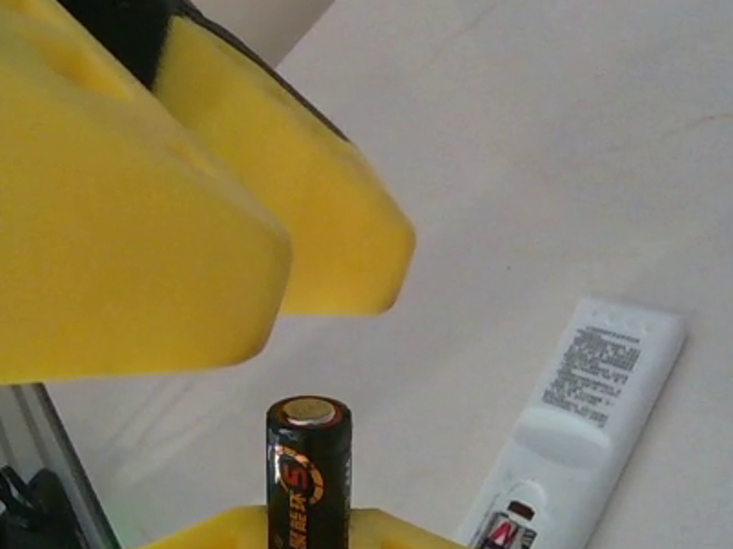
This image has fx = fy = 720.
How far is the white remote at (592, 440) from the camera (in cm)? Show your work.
Actual span ≈ 4.8 cm
Edge pixels: (525, 405), (629, 459)
Span in the image = √((629 - 525)² + (459 - 405)²) = 117 px
Depth = focal length × actual span / span in the image = 720 × 4.8 / 117 = 29.5 cm
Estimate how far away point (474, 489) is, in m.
0.341
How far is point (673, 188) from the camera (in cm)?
36.5
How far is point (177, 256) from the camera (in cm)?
6.5
